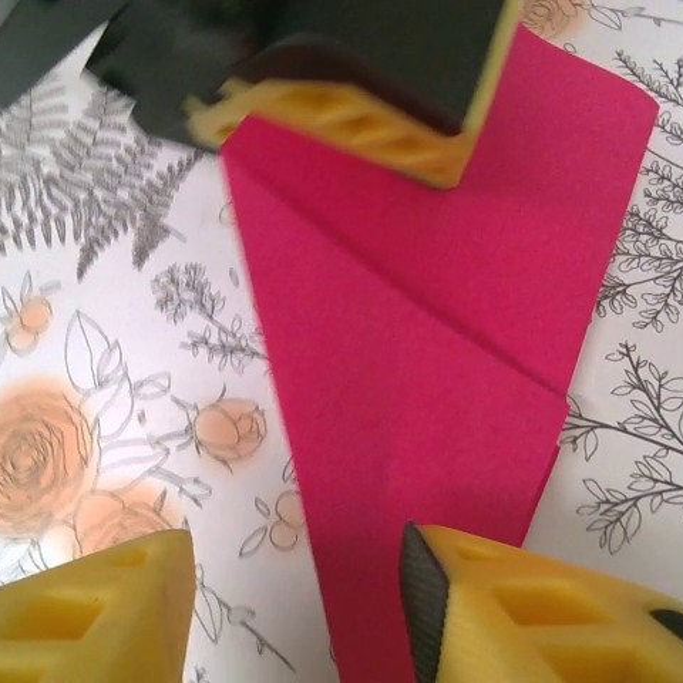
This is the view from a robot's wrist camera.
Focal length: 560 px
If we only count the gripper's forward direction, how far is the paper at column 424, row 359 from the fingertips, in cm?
4.8cm
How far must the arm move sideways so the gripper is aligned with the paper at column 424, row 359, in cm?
3.0cm right
